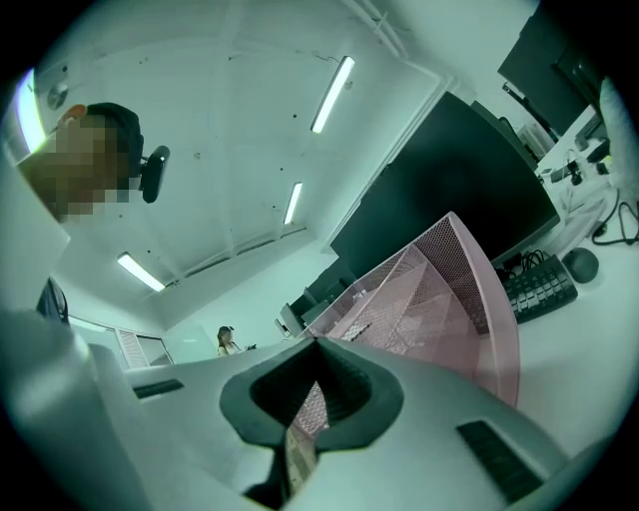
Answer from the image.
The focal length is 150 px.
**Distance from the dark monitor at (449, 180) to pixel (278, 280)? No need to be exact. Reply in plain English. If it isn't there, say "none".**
roughly 3568 mm

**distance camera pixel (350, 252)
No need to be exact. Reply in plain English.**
Approximately 465 mm.

